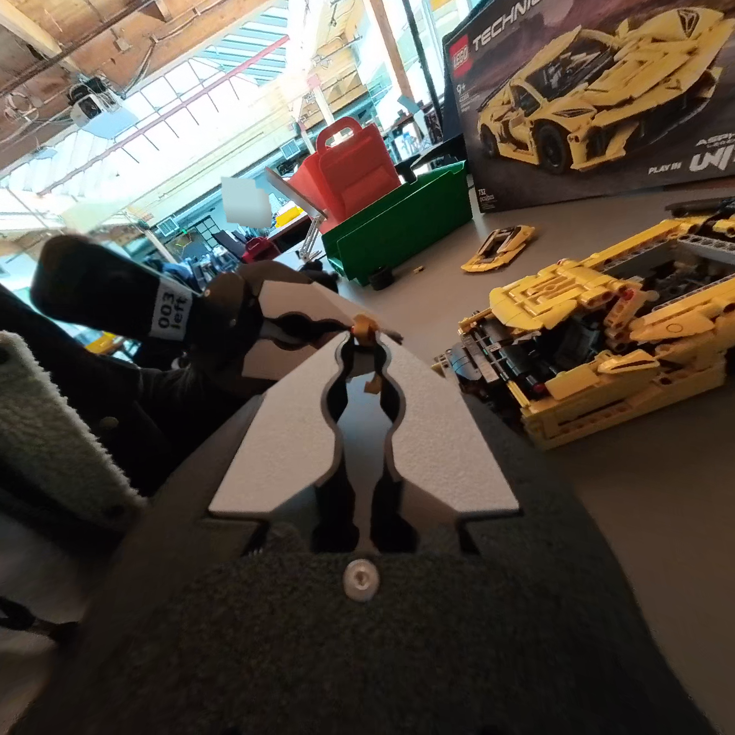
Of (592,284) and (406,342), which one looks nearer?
(592,284)

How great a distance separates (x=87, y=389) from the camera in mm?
319

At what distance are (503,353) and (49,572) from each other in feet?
1.225

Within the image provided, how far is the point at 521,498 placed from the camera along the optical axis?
66mm

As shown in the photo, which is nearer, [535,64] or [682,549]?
[682,549]

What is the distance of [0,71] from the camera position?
3258 millimetres

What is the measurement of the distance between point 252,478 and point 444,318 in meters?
0.339

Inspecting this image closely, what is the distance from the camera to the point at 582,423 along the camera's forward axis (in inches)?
7.25

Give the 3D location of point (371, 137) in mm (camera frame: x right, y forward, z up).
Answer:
(12, 1025, 764)

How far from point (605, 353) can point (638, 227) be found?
261 mm

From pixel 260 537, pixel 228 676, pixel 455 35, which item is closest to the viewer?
pixel 228 676

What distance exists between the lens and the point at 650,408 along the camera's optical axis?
0.176 metres

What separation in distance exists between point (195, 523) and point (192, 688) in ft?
0.088

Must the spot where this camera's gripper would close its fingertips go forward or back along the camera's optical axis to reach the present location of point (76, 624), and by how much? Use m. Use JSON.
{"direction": "forward", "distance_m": 0.068}

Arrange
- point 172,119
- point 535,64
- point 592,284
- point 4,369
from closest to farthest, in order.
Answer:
point 592,284 < point 4,369 < point 535,64 < point 172,119

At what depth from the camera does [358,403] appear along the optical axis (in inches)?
12.79

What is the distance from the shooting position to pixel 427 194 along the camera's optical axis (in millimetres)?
565

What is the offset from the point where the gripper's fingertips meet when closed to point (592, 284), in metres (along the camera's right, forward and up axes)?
(0.133, 0.029, 0.034)

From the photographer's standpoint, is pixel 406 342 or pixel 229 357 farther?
pixel 406 342

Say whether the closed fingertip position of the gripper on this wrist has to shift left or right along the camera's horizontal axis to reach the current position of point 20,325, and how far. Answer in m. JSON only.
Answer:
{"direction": "left", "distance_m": 0.305}

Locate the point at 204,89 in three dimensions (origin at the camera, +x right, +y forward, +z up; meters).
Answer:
(-2.517, 4.754, 4.281)

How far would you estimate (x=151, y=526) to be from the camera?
0.061m

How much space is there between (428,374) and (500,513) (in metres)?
0.050

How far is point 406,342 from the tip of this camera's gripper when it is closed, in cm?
23.0

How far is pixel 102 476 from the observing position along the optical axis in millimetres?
279

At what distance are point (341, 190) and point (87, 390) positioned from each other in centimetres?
98.3

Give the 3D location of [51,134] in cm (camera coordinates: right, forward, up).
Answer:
(-372.4, 363.8, 274.4)
